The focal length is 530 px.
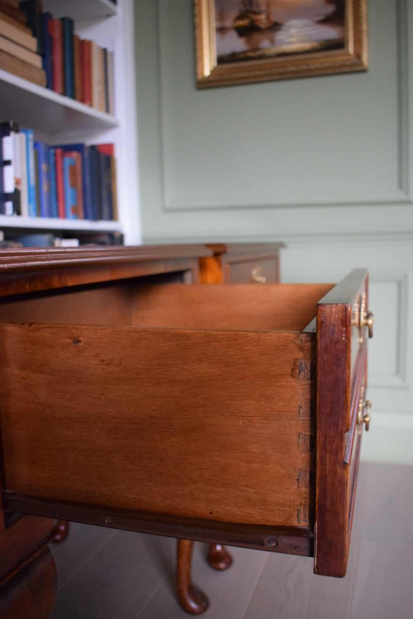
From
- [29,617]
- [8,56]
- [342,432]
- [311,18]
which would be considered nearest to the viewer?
[342,432]

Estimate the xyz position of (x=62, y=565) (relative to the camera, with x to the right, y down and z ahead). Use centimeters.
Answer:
(-32, 57, 117)

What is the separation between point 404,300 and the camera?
182 cm

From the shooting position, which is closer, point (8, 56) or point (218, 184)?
point (8, 56)

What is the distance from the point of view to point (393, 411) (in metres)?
1.85

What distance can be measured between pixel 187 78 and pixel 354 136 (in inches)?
25.6

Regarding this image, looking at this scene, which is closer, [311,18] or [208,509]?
[208,509]

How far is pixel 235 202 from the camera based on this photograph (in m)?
1.94

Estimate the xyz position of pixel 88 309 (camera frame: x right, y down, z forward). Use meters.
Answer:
(-0.21, 0.00, 0.95)

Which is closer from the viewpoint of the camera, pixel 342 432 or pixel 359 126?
pixel 342 432

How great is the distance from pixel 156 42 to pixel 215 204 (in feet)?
2.10

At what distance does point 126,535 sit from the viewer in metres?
1.31

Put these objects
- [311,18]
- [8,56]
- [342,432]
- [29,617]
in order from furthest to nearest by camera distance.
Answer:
[311,18]
[8,56]
[29,617]
[342,432]

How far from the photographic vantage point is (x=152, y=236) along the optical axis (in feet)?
6.71

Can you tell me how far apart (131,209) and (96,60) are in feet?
1.72

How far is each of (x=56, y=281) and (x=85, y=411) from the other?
0.18m

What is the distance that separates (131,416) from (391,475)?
4.78ft

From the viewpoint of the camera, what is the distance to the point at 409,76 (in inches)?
68.0

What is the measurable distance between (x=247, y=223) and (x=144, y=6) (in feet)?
2.94

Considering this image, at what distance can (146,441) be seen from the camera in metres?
0.47

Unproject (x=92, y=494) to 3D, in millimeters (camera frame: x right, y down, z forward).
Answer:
(-108, 174, 496)

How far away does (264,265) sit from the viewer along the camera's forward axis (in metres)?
1.63

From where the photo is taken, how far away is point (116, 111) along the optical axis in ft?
6.31
